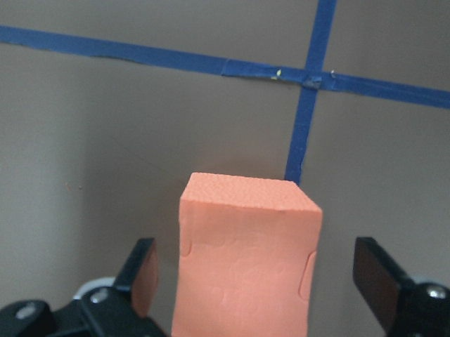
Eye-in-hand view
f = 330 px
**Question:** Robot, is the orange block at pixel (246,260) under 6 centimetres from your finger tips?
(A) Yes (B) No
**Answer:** (A)

